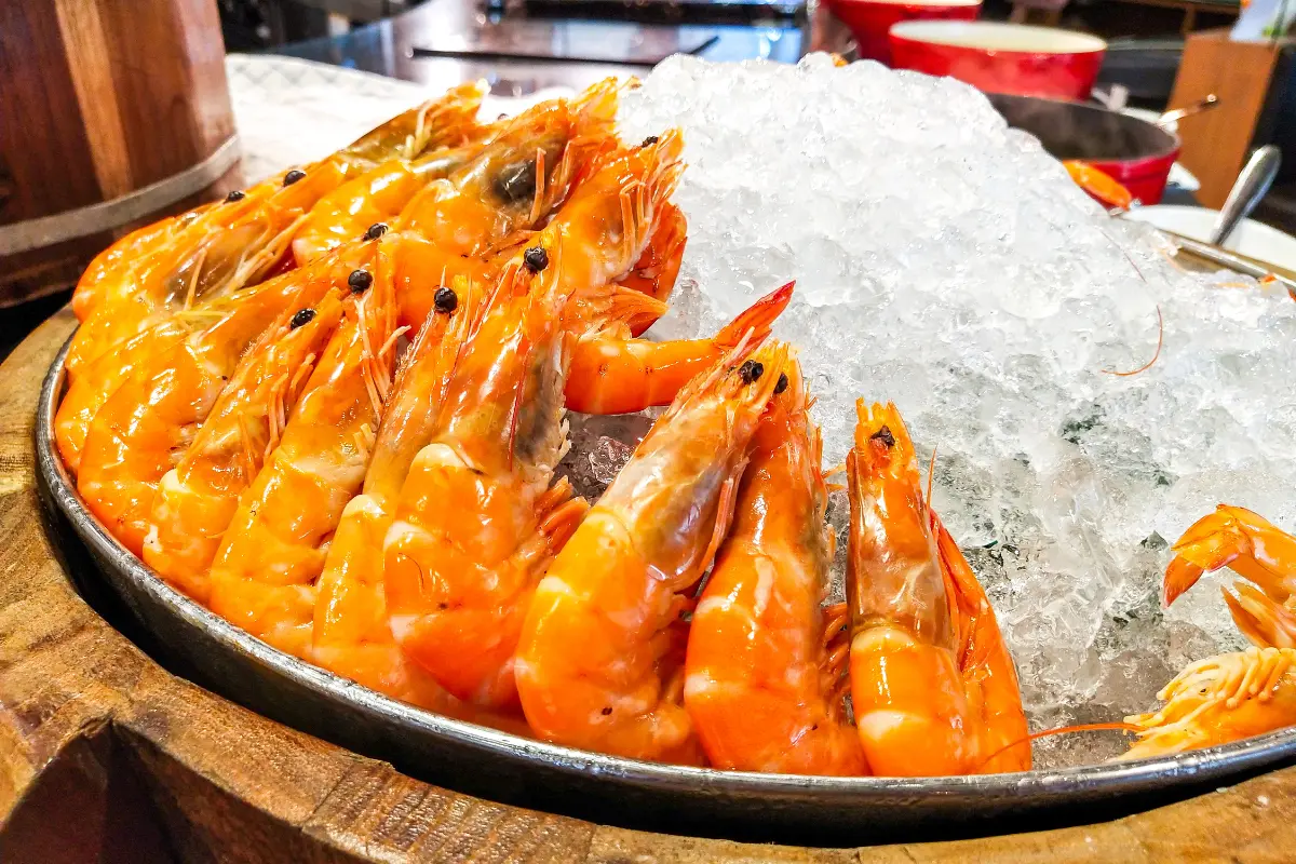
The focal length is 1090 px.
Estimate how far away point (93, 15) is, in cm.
72.7
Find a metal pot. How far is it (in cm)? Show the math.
Position in the image: (1097, 140)
Edge pixels: (986, 96), (1168, 169)
Size in pixels = √((1168 − 986)² + (169 − 96)²) = 196 px
Actual size ≈ 17.5 cm
Depth = focal length × actual size ÷ size in pixels = 1090 × 17.5 ÷ 196 = 97.3 cm
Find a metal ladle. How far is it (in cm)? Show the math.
Position in the image: (1246, 192)
Edge pixels: (1212, 244), (1276, 147)
Size in pixels = √((1276 − 1212)² + (244 − 147)²) = 116 px
Actual size ≈ 9.5 cm
Depth = focal length × actual size ÷ size in pixels = 1090 × 9.5 ÷ 116 = 89.3 cm
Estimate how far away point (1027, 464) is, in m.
0.586
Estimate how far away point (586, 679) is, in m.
0.474
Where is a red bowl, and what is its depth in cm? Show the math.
Position in the image: (1002, 54)
Edge pixels: (890, 41), (1097, 67)
Size in pixels = √((1097 − 890)² + (67 − 41)²) = 209 px
Actual size ≈ 20.4 cm
Depth = focal length × actual size ÷ size in pixels = 1090 × 20.4 ÷ 209 = 106.4 cm
